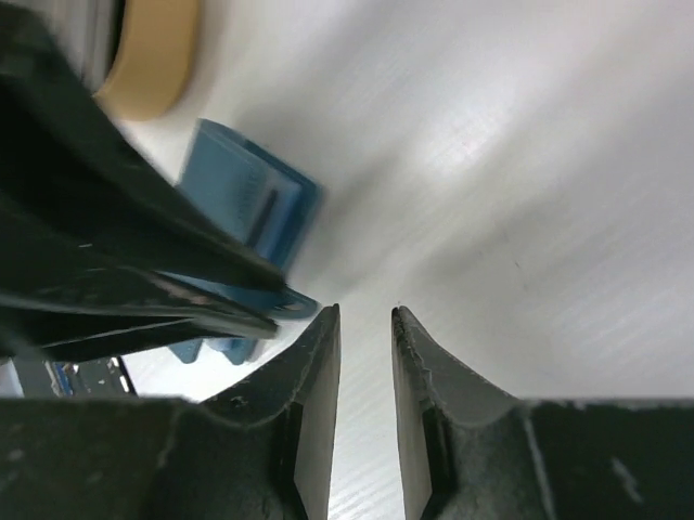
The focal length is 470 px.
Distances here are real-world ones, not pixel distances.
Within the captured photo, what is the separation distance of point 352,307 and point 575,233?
99 millimetres

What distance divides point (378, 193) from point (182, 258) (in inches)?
3.40

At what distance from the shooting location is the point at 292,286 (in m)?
0.23

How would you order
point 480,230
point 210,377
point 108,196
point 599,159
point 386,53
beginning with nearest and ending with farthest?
point 108,196, point 599,159, point 480,230, point 386,53, point 210,377

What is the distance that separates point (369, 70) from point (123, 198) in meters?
0.12

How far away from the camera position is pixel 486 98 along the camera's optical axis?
0.598 feet

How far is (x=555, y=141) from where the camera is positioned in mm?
168

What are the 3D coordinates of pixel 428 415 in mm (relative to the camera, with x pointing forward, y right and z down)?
(67, 12, 23)

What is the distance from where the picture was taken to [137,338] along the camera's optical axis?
0.17m

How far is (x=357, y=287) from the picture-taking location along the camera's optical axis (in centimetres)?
21.3

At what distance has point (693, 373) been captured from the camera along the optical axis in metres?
0.14

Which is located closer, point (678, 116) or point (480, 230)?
point (678, 116)

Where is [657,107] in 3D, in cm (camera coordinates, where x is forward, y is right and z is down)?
(15.1, 10.4, -5.1)

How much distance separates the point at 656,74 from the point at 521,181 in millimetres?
55

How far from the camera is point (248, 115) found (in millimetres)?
250

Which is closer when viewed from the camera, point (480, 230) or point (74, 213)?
point (74, 213)

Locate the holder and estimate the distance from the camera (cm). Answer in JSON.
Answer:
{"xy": [249, 195], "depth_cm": 21.2}

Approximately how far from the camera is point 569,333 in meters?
0.17
